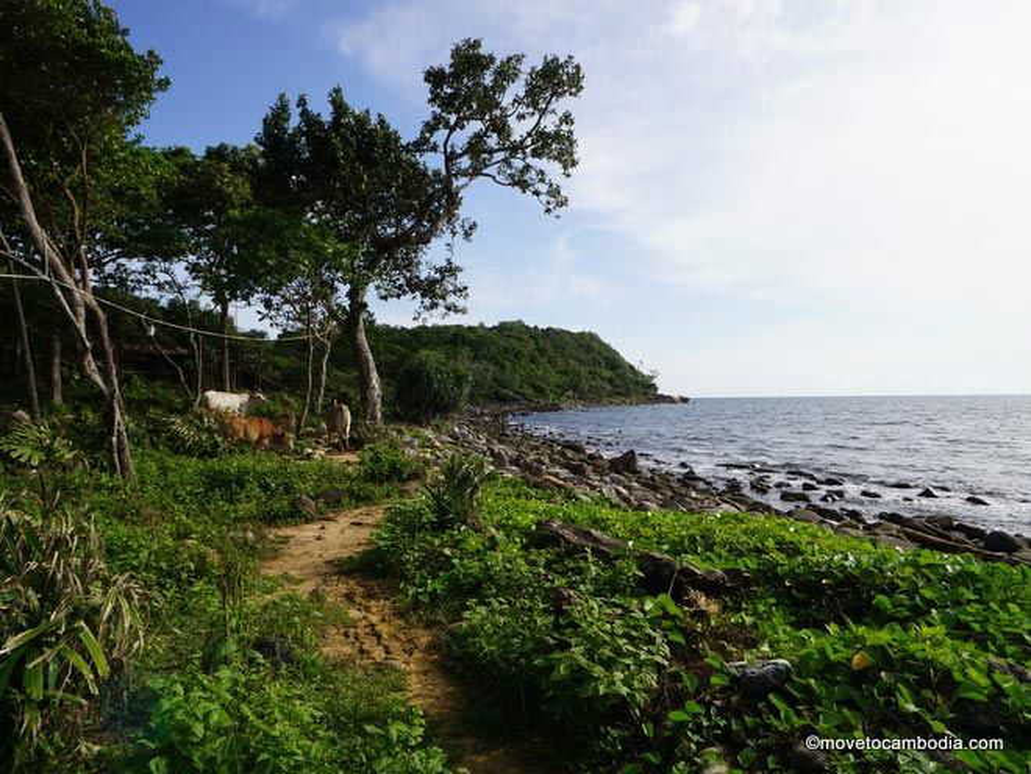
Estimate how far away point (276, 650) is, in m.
4.285
